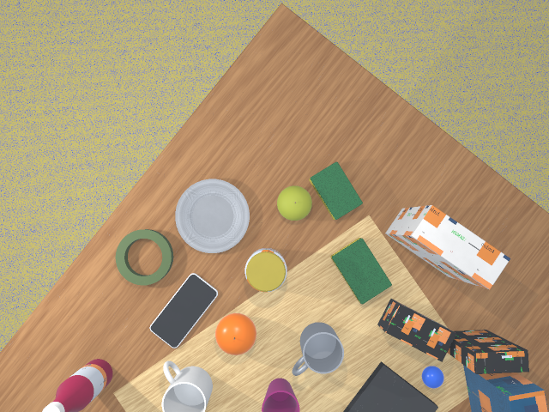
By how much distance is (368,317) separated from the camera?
3.575 ft

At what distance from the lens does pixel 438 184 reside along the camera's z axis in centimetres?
109.9

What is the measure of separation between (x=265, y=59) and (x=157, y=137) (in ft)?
2.443

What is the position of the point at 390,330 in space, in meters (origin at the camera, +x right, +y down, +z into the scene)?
(0.221, 0.235, 1.011)

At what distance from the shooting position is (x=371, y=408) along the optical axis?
3.464 feet

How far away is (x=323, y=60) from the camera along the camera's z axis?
110.7cm

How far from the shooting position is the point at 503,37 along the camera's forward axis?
176.6 cm

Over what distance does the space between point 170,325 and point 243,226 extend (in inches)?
9.85

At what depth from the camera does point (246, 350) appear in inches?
40.58

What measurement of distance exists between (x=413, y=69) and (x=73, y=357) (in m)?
1.338

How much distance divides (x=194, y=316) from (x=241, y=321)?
0.370 ft

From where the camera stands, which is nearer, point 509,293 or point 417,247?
point 417,247

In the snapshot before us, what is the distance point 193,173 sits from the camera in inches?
43.21

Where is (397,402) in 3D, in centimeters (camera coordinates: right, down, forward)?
(24.4, 38.9, 105.7)

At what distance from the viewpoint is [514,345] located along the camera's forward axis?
950 mm

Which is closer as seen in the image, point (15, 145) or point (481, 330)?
point (481, 330)

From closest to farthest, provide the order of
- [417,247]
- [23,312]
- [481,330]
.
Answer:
[417,247]
[481,330]
[23,312]

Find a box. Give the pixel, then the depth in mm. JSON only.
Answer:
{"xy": [416, 330], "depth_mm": 1011}
